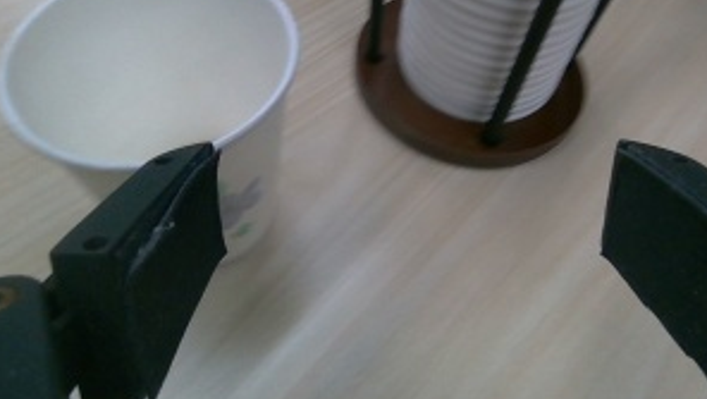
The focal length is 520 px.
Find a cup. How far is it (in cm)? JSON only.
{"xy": [146, 63], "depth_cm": 17.0}
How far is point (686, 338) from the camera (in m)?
0.08
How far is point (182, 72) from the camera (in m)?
0.18
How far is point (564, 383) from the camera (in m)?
0.17
